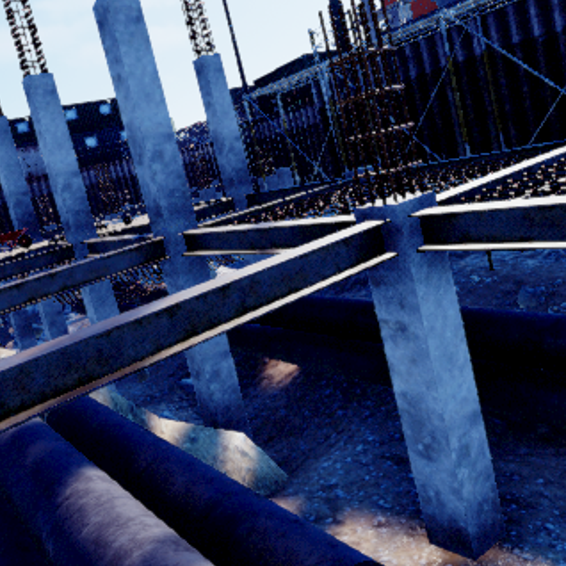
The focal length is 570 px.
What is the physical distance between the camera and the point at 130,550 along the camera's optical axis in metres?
4.75

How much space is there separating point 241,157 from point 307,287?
11821 mm

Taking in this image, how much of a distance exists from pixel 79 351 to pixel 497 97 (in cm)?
1354

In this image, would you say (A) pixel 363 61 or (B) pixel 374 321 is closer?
(A) pixel 363 61

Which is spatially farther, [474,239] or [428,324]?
[428,324]

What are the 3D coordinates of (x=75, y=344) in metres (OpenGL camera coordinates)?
(-1.44, -0.41, -3.87)

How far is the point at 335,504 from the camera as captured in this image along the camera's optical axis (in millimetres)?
8419

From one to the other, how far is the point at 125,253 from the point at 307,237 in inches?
144

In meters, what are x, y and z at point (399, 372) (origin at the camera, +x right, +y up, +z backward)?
(1.23, -0.94, -6.46)

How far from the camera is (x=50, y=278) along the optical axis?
28.4ft

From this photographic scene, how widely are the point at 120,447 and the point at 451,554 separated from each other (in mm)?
4055

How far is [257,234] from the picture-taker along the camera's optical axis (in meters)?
8.10

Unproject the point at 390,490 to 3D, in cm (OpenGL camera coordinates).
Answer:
(143, -279, -830)

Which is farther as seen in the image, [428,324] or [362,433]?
[362,433]

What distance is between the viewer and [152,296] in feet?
55.1

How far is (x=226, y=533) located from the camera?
5317 millimetres

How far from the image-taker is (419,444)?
21.7 ft

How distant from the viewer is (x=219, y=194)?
148 ft

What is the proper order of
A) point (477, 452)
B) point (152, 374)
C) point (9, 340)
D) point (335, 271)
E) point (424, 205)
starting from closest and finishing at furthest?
point (335, 271) → point (424, 205) → point (477, 452) → point (152, 374) → point (9, 340)

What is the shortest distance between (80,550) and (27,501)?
5.27 feet

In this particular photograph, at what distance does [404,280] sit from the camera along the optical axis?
5944 millimetres

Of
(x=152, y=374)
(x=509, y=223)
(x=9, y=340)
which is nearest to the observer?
(x=509, y=223)

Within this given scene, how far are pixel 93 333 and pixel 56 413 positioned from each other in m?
6.04
